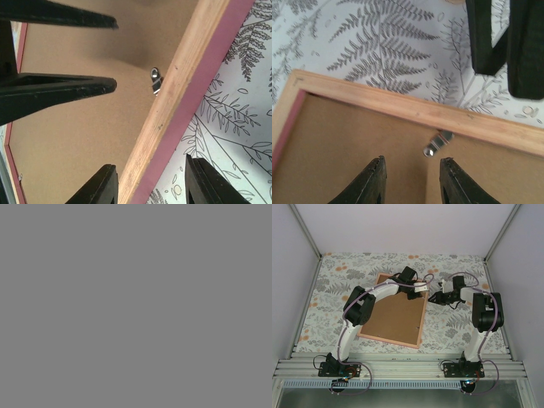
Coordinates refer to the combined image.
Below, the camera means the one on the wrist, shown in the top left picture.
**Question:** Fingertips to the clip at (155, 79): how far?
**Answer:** About 60 mm from the clip at (155, 79).

